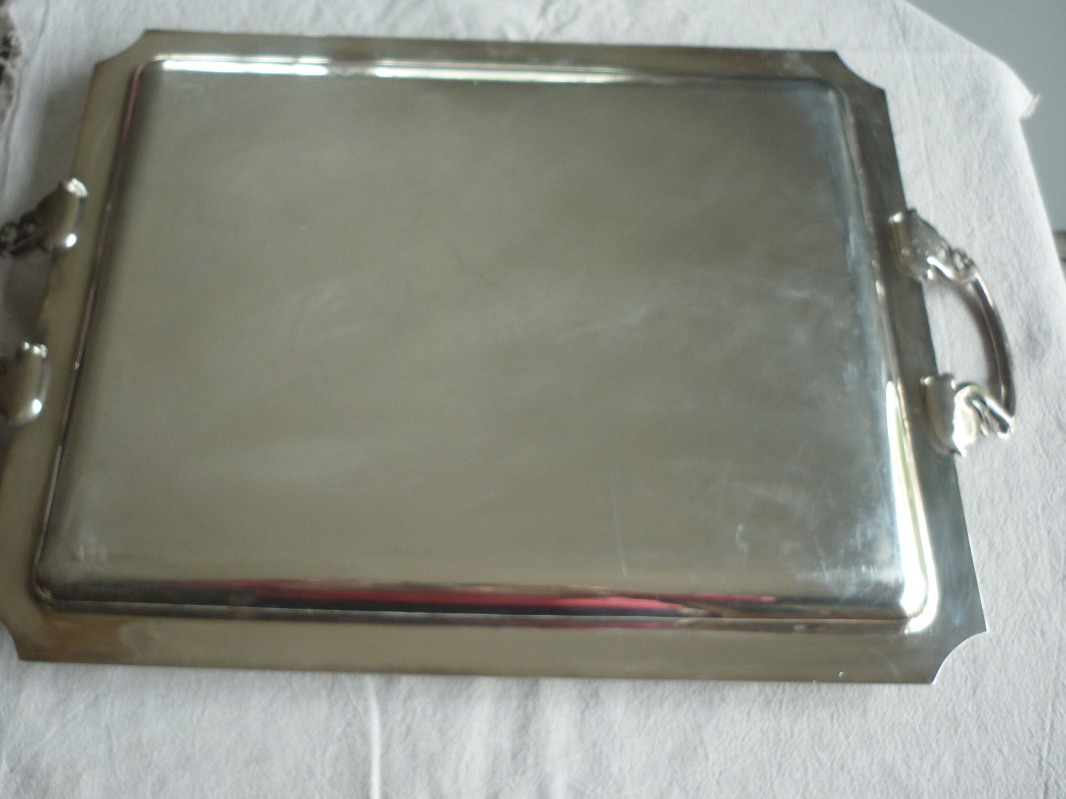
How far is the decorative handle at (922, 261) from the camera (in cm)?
60.9
